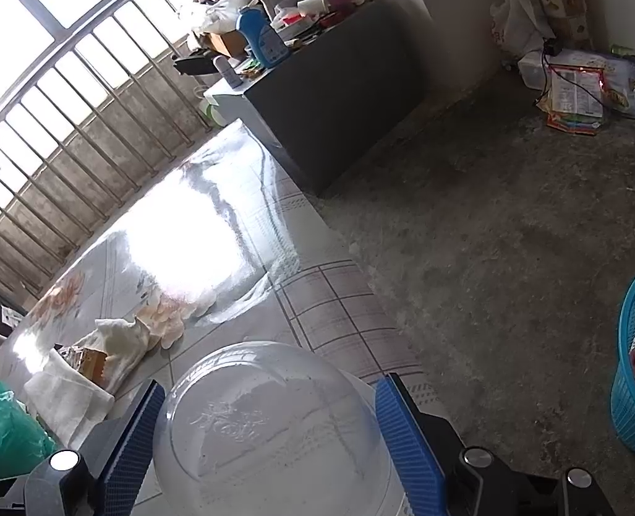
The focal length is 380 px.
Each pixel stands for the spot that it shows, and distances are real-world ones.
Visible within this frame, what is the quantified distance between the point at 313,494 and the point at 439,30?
130.4 centimetres

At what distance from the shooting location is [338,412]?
9.4cm

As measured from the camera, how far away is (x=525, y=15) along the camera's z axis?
3.103 feet

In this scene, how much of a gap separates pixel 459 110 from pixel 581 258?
69.0 cm

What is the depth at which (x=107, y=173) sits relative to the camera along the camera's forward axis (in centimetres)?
210.6

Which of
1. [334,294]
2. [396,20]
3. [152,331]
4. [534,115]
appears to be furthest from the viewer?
[396,20]

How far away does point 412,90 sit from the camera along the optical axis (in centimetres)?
122.0

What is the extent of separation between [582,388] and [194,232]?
628 millimetres

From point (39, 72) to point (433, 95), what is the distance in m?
2.06

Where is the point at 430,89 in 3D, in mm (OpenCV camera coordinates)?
(425, -619, 1264)

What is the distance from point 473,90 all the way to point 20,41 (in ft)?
8.06

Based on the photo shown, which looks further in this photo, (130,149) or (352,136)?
(130,149)

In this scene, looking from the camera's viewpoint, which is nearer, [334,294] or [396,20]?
[334,294]

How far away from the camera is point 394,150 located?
1.16 metres

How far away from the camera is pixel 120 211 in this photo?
7.029ft

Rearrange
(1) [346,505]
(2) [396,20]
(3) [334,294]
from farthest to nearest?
(2) [396,20], (3) [334,294], (1) [346,505]

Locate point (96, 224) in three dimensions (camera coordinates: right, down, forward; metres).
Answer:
(-1.448, -0.250, 2.216)

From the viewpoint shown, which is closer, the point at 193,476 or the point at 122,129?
the point at 193,476

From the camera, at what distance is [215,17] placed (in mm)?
1253

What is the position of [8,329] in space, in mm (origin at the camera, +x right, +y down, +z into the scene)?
(-1418, 305, 1308)

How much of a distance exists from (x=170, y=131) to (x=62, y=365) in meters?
2.21

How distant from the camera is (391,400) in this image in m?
0.09

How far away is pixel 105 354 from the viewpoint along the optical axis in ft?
0.93
